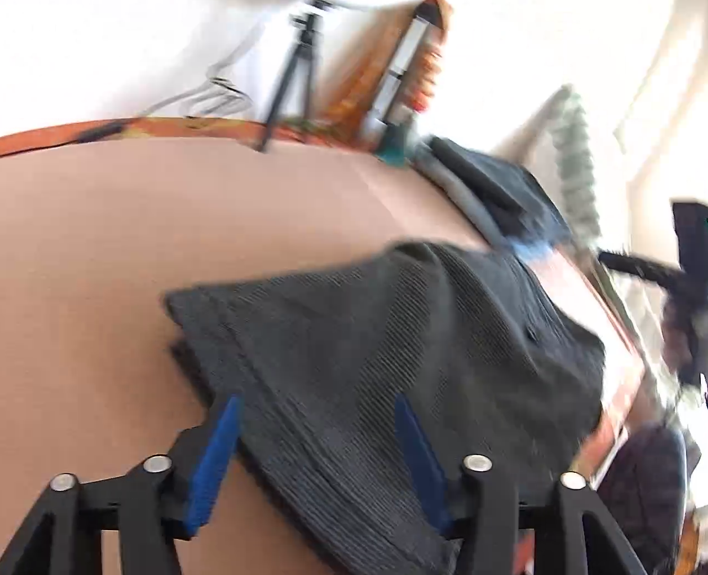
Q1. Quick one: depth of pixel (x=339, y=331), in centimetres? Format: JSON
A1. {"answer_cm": 20.8}

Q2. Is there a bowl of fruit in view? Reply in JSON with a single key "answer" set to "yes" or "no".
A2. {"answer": "no"}

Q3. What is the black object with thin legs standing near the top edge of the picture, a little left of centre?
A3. It looks like a small black tripod.

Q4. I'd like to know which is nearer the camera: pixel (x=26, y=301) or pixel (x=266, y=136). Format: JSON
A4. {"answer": "pixel (x=26, y=301)"}

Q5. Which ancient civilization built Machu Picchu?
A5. Machu Picchu was built by the Inca.

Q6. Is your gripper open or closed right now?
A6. Your gripper is open, with its two fingers spread apart.

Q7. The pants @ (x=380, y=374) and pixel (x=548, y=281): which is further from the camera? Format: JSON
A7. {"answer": "pixel (x=548, y=281)"}

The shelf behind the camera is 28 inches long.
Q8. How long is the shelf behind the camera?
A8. The shelf behind the camera is 28 inches long.

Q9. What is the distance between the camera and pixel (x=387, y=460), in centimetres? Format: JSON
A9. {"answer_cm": 16.6}

